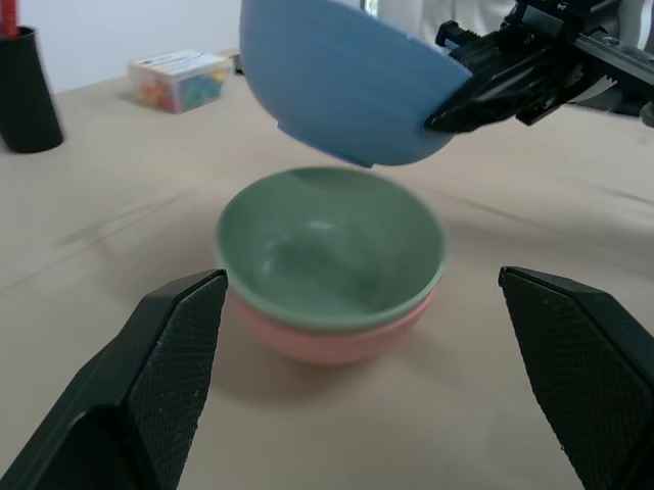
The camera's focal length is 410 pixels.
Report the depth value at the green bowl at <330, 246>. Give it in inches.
about 11.9 inches

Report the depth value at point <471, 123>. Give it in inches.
about 7.8 inches

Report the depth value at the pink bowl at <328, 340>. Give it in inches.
about 8.0 inches

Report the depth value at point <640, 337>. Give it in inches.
about 2.6 inches

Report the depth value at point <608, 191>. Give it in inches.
about 16.6 inches

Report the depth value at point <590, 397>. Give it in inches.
about 2.7 inches

